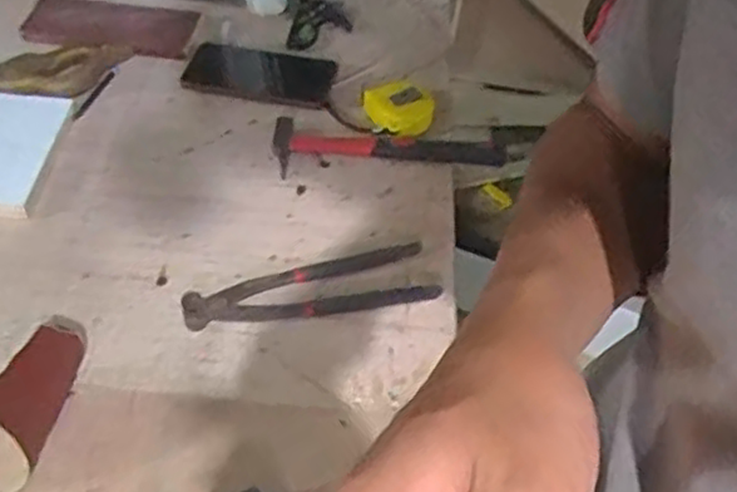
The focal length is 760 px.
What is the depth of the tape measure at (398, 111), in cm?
79.7
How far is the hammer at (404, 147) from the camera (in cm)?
77.3
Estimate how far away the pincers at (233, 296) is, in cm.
66.2
